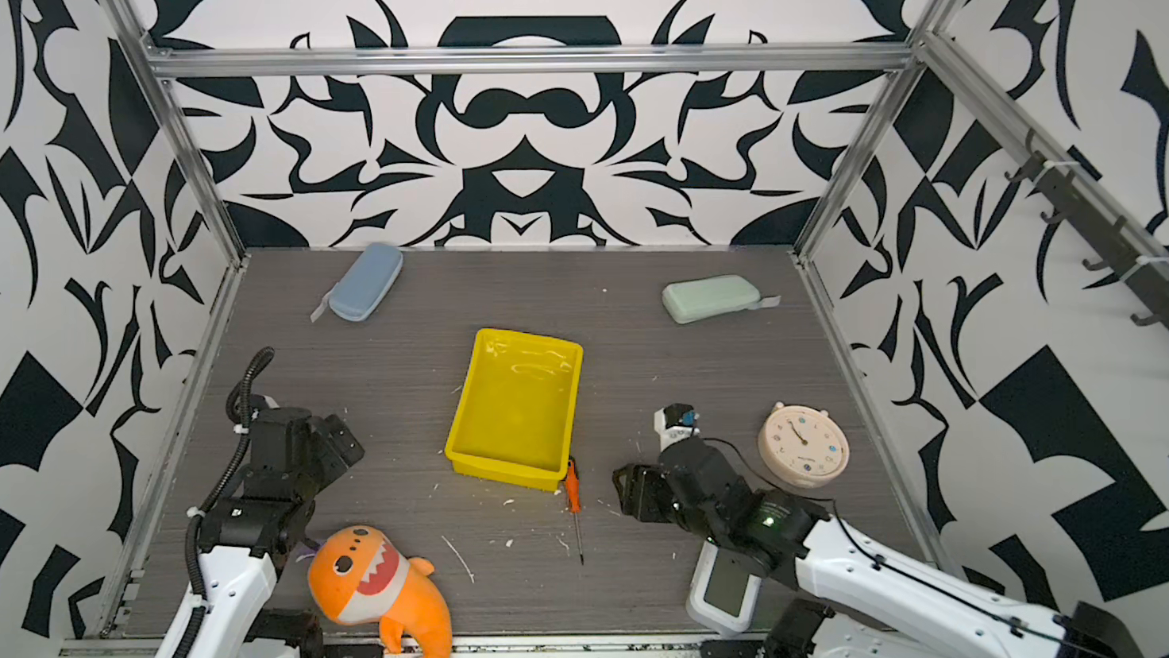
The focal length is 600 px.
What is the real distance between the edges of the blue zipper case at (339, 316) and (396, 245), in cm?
18.7
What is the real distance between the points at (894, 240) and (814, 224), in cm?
20.9
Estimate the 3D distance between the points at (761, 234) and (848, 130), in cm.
25.4
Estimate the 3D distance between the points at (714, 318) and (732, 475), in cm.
53.9
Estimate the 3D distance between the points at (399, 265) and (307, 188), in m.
0.228
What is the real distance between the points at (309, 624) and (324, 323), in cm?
55.8
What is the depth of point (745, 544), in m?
0.594
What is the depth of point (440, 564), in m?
0.845
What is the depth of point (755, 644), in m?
0.770
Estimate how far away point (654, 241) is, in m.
1.275
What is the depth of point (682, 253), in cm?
127.0
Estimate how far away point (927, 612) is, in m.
0.483
